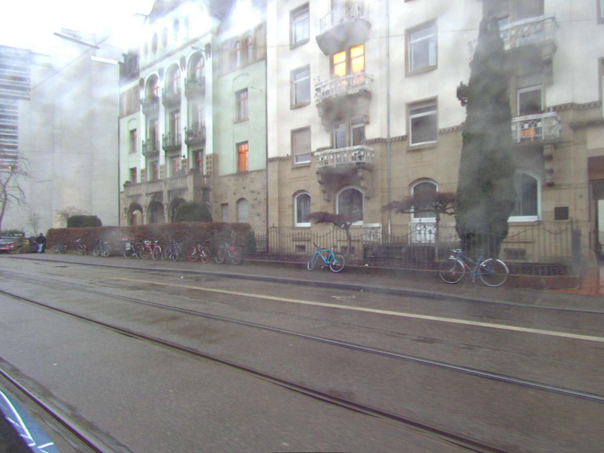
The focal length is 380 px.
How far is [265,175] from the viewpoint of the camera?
77.9ft

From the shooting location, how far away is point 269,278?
40.5 feet

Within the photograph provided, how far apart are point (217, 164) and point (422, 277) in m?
19.2

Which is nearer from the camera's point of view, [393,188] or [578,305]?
[578,305]

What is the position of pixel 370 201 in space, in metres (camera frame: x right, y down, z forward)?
(3.41, -1.23, 18.59)

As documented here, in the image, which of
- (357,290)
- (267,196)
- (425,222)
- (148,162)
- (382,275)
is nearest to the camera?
(357,290)

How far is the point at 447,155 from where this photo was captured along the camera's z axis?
650 inches

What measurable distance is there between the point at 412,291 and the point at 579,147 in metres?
9.31

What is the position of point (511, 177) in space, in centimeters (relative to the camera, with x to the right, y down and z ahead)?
(576, -131, 1017)

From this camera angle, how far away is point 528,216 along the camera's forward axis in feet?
47.7

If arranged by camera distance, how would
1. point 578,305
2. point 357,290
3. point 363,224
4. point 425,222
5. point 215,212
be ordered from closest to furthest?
point 578,305 < point 357,290 < point 425,222 < point 363,224 < point 215,212

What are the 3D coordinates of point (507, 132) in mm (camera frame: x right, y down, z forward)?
(5772, -2553, 10356)

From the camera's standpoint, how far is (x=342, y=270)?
12.8 m

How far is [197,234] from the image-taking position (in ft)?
63.7

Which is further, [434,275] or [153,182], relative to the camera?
[153,182]

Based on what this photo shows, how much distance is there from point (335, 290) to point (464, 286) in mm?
3471

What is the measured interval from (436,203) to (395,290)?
14.5 feet

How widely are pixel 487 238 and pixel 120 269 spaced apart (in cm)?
1517

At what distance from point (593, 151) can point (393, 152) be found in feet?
25.9

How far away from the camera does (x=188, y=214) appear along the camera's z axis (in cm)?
2082

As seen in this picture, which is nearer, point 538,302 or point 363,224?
point 538,302

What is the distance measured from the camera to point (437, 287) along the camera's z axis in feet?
32.6

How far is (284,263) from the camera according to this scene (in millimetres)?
14636
